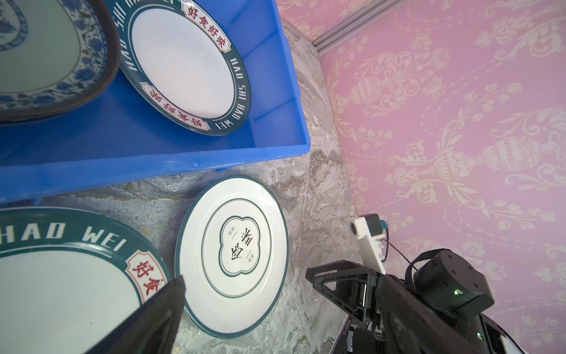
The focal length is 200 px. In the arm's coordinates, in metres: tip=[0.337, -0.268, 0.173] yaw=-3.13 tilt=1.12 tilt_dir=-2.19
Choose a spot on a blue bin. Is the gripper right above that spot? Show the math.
Blue bin: pixel (110, 143)
Spot straight below the gripper: (154, 271)
Offset right in the picture ≈ -0.054 m
Offset up in the picture ≈ 0.104 m
Picture right, in the arm's axes = (cos(yaw), sin(yaw)) = (cos(-3.13), sin(-3.13)) = (-1.000, -0.012)
Picture up, in the arm's axes = (-sin(yaw), cos(yaw)) = (0.012, -1.000)
Move = offset right · picture right + offset up · picture up = -0.054 · (-1.000, -0.012) + 0.104 · (0.012, -1.000) = (0.055, -0.103) m
Target = tip + move = (0.337, -0.268) + (0.055, -0.103) = (0.392, -0.371) m
Distance to move = √(0.055² + (-0.103)²) = 0.117 m
Lined up (within 0.02 m)? 0.117 ≥ 0.02, so no
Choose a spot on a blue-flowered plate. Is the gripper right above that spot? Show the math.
Blue-flowered plate: pixel (59, 57)
Spot straight below the gripper: (154, 271)
Offset right in the picture ≈ -0.099 m
Offset up in the picture ≈ 0.146 m
Picture right, in the arm's axes = (cos(yaw), sin(yaw)) = (cos(-3.13), sin(-3.13)) = (-1.000, -0.012)
Picture up, in the arm's axes = (-sin(yaw), cos(yaw)) = (0.012, -1.000)
Move = offset right · picture right + offset up · picture up = -0.099 · (-1.000, -0.012) + 0.146 · (0.012, -1.000) = (0.101, -0.145) m
Target = tip + move = (0.337, -0.268) + (0.101, -0.145) = (0.438, -0.413) m
Distance to move = √(0.101² + (-0.145)²) = 0.177 m
Lined up (within 0.02 m)? 0.177 ≥ 0.02, so no
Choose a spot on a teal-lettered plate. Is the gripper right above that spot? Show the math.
Teal-lettered plate: pixel (233, 241)
Spot straight below the gripper: (154, 271)
Offset right in the picture ≈ 0.094 m
Offset up in the picture ≈ 0.028 m
Picture right, in the arm's axes = (cos(yaw), sin(yaw)) = (cos(-3.13), sin(-3.13)) = (-1.000, -0.012)
Picture up, in the arm's axes = (-sin(yaw), cos(yaw)) = (0.012, -1.000)
Move = offset right · picture right + offset up · picture up = 0.094 · (-1.000, -0.012) + 0.028 · (0.012, -1.000) = (-0.094, -0.029) m
Target = tip + move = (0.337, -0.268) + (-0.094, -0.029) = (0.243, -0.297) m
Distance to move = √((-0.094)² + (-0.029)²) = 0.098 m
Lined up (within 0.02 m)? 0.098 ≥ 0.02, so no
